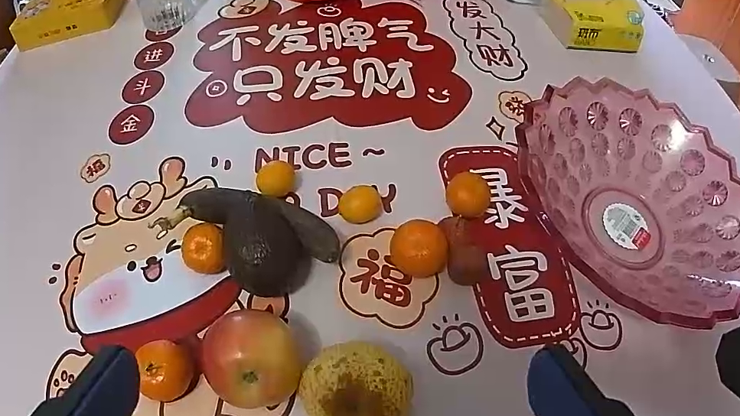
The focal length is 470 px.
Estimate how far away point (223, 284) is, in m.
0.370
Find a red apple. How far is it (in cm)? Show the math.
Location: (249, 352)
Edge pixels: (241, 309), (258, 407)
Size in the image = sqrt((258 - 241)^2 + (407 - 309)^2) = 99 px
Real size: about 6.5 cm
Depth = focal length * real size / size in the image = 470 * 6.5 / 99 = 30.9 cm
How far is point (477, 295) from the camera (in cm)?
35.7
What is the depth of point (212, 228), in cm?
35.7
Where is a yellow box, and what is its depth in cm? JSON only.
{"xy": [92, 6], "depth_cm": 58.7}
